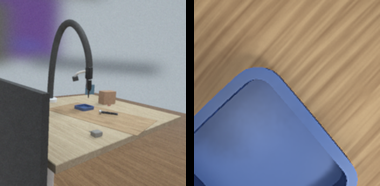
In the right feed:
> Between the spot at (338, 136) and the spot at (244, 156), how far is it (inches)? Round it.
About 2 in
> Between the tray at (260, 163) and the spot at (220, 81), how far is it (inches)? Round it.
About 2 in
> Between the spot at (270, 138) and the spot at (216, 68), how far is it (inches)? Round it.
About 2 in
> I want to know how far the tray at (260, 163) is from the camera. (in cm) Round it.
About 16 cm
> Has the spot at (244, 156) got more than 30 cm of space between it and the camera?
Nope
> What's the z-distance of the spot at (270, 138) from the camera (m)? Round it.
About 0.16 m
